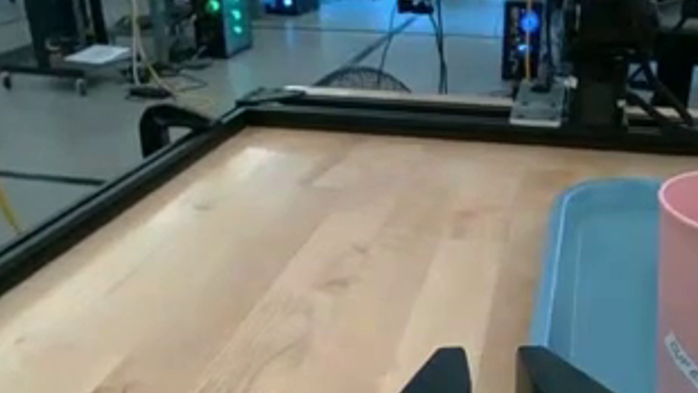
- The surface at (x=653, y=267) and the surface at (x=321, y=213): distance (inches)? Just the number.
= 10.1
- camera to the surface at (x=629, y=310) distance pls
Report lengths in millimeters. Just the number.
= 427
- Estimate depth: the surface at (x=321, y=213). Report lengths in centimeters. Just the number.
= 58.9
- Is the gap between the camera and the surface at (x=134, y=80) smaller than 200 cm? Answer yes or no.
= no
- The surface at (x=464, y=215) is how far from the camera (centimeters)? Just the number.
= 57.6
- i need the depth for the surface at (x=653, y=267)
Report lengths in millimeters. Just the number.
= 473
